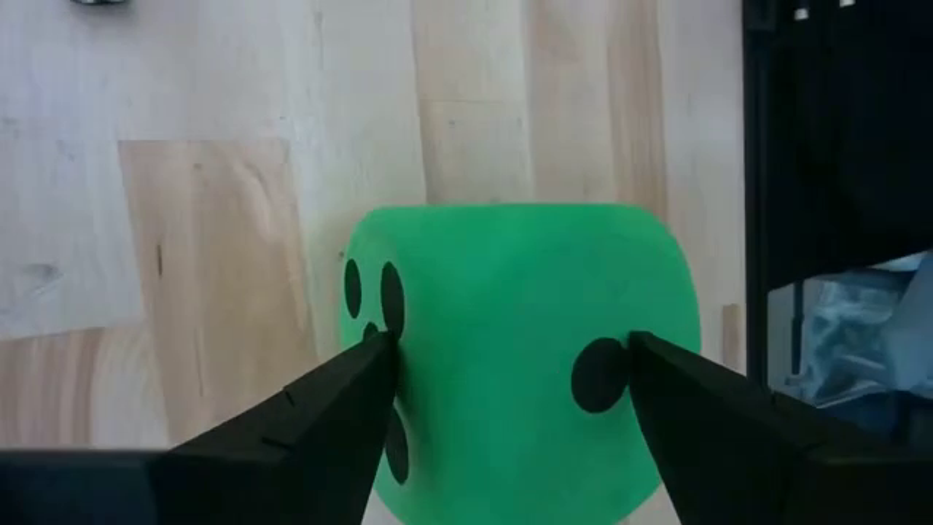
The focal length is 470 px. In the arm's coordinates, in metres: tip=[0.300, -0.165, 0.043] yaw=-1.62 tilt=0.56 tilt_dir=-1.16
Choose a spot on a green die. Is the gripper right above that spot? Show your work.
Green die: pixel (506, 285)
Going straight down, the gripper lands at: (514, 349)
Error right in the picture ≈ -0.014 m
Error up in the picture ≈ 0.018 m
Picture right, in the arm's axes = (cos(yaw), sin(yaw)) = (cos(-1.62), sin(-1.62)) = (-0.049, -0.999)
Picture up, in the arm's axes = (-sin(yaw), cos(yaw)) = (0.999, -0.049)
Move = error right · picture right + error up · picture up = -0.014 · (-0.049, -0.999) + 0.018 · (0.999, -0.049) = (0.019, 0.013) m
Target = tip + move = (0.300, -0.165) + (0.019, 0.013) = (0.319, -0.152) m
Distance to move = √(0.019² + 0.013²) = 0.023 m
Lined up (within 0.02 m)? 0.023 ≥ 0.02, so no
